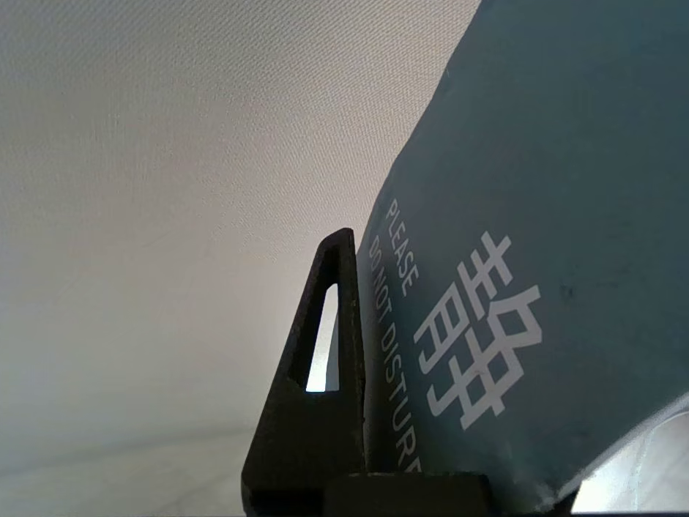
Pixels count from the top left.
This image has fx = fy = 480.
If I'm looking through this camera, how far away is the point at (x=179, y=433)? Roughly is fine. 85 cm
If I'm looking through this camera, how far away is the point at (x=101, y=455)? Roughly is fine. 85 cm
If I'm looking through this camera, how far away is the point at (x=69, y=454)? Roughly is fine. 77 cm
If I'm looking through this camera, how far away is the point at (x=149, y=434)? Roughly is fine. 80 cm
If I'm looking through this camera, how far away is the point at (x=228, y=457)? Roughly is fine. 94 cm
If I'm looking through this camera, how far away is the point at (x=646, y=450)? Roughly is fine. 139 cm
